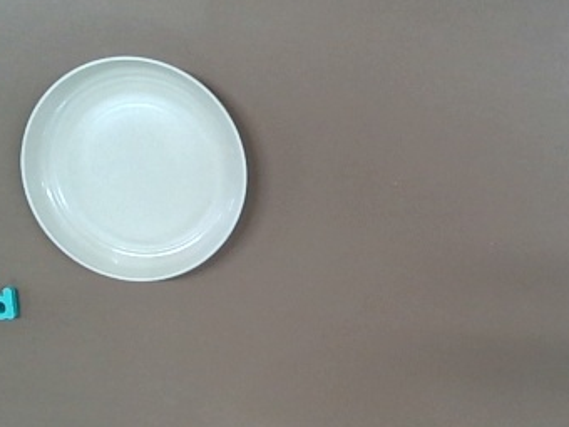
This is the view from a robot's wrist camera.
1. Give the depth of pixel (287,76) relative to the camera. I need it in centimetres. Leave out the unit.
58.4
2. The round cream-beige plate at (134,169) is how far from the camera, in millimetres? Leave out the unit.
605
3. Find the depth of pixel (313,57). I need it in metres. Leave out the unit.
0.580
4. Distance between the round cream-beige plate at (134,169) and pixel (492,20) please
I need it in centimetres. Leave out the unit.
34.7
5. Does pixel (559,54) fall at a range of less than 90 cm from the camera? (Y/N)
Y
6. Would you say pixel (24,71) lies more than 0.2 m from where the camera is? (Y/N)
Y
